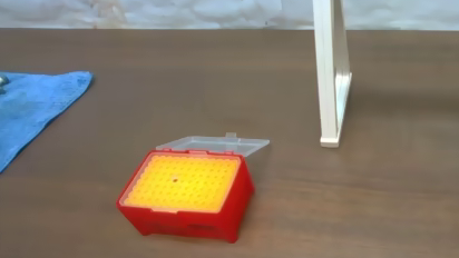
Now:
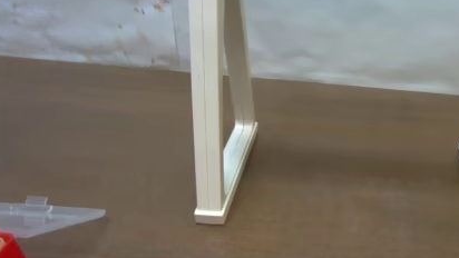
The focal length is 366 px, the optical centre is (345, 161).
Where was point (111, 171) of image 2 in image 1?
[263, 115]
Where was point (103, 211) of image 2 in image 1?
[268, 141]
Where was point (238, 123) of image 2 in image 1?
[338, 74]
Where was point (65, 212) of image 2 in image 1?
[247, 142]
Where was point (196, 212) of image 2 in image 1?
[321, 140]
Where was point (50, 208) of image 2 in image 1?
[239, 139]
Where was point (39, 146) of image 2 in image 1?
[216, 99]
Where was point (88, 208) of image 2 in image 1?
[259, 139]
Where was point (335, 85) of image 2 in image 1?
[410, 30]
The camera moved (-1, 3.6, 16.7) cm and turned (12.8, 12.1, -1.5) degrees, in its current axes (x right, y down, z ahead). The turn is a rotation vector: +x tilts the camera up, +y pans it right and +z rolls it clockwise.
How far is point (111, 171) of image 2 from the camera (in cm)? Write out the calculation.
Same point in image 1: (263, 115)
Lens distortion: small
With the camera's turn undone = (263, 115) rotated by (-12.8, -12.1, 1.5) degrees = (177, 194)
Shift in x = 177 − 111 = 66 px
Pixels from centre = 177 − 345 = -168 px
Depth = (focal length × move right − pixels from centre × move ahead) / shift = (366 × (-1) − (-168) × 16.7) / 66 = (-366 − (-2805.6)) / 66 = 2439.6 / 66 = 37.0 cm
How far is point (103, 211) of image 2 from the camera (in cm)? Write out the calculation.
Same point in image 1: (268, 141)
Lens distortion: small
With the camera's turn undone = (268, 141) rotated by (-12.8, -12.1, 1.5) degrees = (180, 222)
Shift in x = 180 − 103 = 77 px
Pixels from centre = 180 − 345 = -165 px
Depth = (focal length × move right − pixels from centre × move ahead) / shift = (366 × (-1) − (-165) × 16.7) / 77 = (-366 − (-2755.5)) / 77 = 2389.5 / 77 = 31.0 cm
